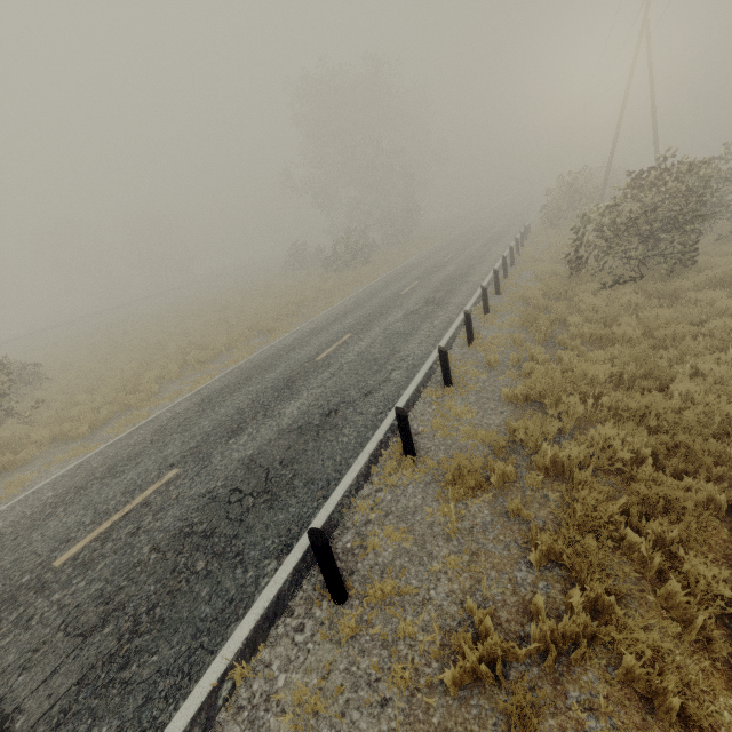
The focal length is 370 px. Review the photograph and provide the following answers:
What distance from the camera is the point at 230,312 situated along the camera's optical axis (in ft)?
73.6

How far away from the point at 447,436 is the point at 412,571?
9.12 feet

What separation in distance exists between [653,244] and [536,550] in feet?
43.3

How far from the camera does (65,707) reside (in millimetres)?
3699

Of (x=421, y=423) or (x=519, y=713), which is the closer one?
(x=519, y=713)

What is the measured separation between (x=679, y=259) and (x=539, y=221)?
2441cm

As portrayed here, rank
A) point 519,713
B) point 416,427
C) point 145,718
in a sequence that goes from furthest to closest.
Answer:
point 416,427
point 145,718
point 519,713

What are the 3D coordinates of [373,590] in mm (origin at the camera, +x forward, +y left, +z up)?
(4234, -86, -2600)

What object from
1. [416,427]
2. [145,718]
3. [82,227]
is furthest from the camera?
[82,227]

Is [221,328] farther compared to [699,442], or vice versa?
[221,328]

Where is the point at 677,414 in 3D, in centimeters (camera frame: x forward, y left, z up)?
(597, -509, -79)

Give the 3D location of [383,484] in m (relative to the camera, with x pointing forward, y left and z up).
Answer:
(5.96, -0.29, -1.93)

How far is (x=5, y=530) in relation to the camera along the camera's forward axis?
22.4ft

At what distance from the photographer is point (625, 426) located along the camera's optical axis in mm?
5707

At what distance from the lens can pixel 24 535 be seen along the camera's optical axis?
6461 mm

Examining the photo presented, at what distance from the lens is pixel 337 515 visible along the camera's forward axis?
546cm

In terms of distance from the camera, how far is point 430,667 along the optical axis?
3.51 m

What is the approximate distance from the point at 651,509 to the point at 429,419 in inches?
148

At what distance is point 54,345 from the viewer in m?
28.1
